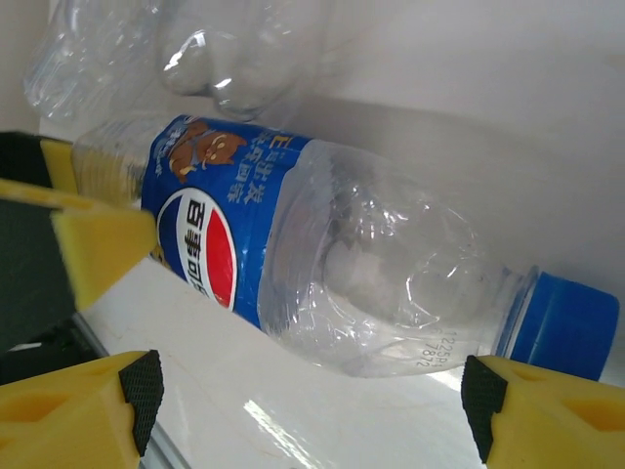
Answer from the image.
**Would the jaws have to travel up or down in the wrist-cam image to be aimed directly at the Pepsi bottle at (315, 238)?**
up

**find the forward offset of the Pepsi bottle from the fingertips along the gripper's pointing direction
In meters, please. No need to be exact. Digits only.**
0.04

